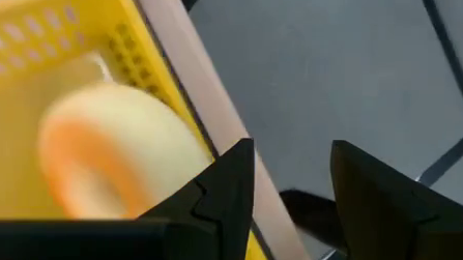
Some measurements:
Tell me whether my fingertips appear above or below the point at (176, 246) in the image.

Above.

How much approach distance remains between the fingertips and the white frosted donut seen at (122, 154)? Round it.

0.01 m.

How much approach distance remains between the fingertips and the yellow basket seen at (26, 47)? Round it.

0.04 m.

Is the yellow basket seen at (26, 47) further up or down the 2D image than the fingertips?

Up.

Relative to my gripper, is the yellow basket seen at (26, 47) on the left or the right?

Left.

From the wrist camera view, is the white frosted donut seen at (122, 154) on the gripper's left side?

Yes.

